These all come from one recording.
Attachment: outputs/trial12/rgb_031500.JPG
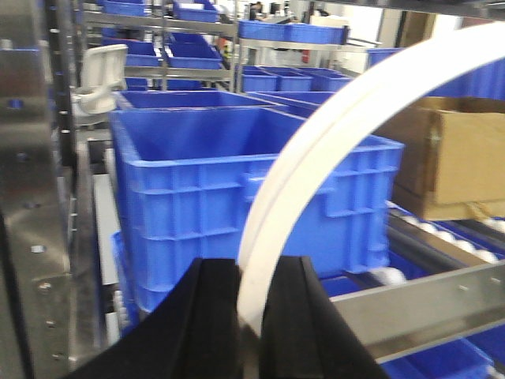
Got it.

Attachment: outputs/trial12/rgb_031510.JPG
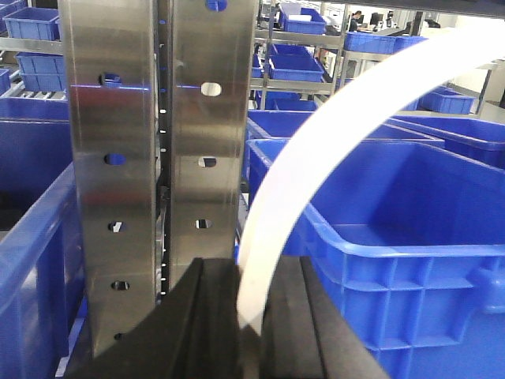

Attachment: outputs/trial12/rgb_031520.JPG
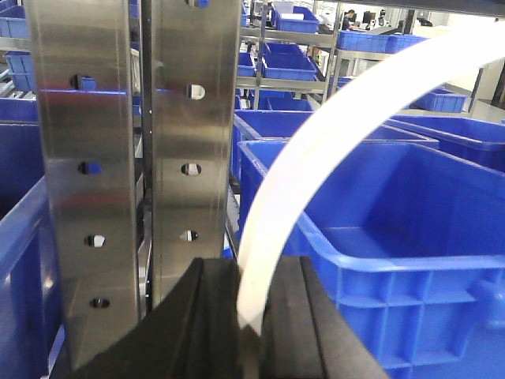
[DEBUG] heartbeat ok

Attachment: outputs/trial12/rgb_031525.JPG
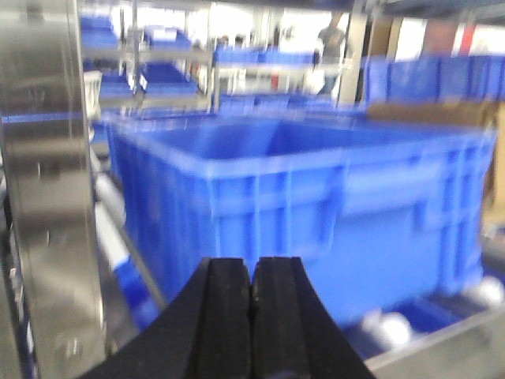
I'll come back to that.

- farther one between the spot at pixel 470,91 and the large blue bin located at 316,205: spot at pixel 470,91
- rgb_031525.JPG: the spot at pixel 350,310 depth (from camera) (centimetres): 36.2
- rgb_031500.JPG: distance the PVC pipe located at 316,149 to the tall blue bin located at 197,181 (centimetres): 32.5
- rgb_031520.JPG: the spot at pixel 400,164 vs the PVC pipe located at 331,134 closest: PVC pipe located at 331,134
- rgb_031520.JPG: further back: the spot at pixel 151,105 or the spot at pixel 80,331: spot at pixel 80,331
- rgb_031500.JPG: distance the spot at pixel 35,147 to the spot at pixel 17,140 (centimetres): 1.7
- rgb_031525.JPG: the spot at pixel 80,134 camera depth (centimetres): 25.4
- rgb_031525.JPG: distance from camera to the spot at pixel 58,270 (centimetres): 27.2
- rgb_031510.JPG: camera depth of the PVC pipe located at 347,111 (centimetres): 8.8
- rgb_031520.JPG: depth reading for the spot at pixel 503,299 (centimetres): 25.8
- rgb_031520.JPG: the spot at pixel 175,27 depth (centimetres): 20.4
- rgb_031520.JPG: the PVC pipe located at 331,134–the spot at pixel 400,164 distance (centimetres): 62.4
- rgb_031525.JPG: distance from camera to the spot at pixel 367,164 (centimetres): 32.8
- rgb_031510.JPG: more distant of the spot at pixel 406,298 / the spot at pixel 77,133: spot at pixel 406,298
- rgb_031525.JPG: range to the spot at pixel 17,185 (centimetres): 24.7
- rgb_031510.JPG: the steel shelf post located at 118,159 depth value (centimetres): 24.4
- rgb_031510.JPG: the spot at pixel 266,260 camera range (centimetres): 9.4
